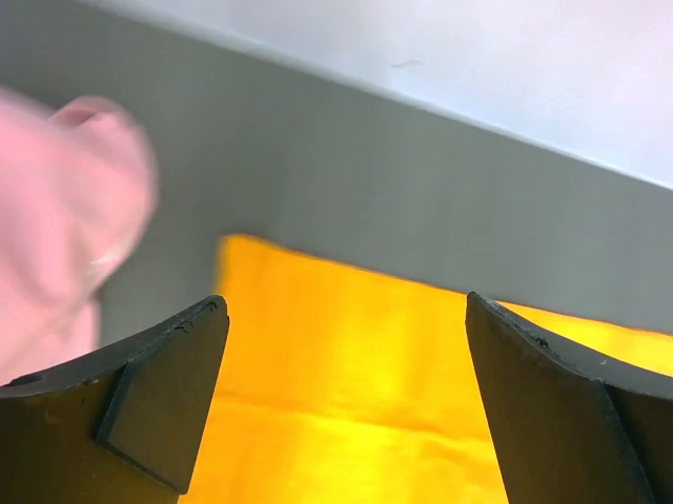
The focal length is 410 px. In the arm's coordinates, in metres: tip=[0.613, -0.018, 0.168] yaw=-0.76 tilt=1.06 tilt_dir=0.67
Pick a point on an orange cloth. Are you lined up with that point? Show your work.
Orange cloth: at (347, 401)
Going straight down, the gripper lands at: (297, 313)
Offset right in the image ≈ 0.036 m
Offset up in the image ≈ -0.061 m
Image right, in the arm's axes = (cos(yaw), sin(yaw)) = (cos(-0.76), sin(-0.76)) = (0.725, -0.689)
Image up, in the arm's axes = (-sin(yaw), cos(yaw)) = (0.689, 0.725)
Move = offset right × image right + offset up × image up = 0.036 × (0.725, -0.689) + (-0.061) × (0.689, 0.725) = (-0.016, -0.069) m
Goal = tip + move = (0.613, -0.018) + (-0.016, -0.069) = (0.597, -0.087) m
Distance to move = √((-0.016)² + (-0.069)²) = 0.071 m
Lined up (within 0.02 m)? 0.071 ≥ 0.02, so no
